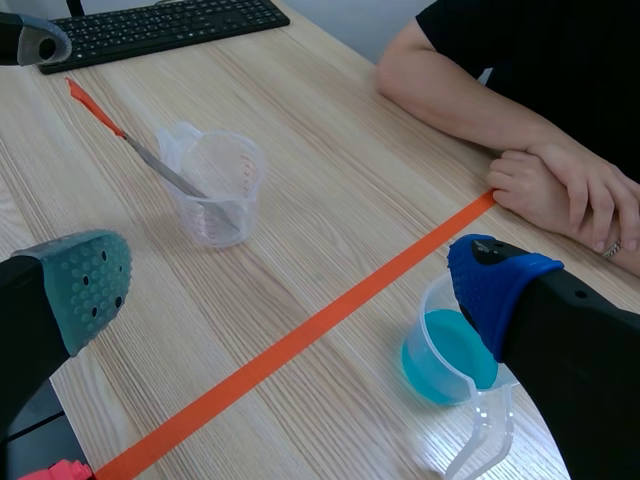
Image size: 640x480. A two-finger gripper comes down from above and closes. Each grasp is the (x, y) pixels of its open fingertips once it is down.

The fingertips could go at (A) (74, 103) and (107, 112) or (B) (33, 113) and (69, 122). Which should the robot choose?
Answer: A

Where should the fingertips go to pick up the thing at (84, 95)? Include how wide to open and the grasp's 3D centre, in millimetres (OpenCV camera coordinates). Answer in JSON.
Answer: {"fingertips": [[70, 102], [111, 108]], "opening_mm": 41, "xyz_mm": [-240, -135, 395]}

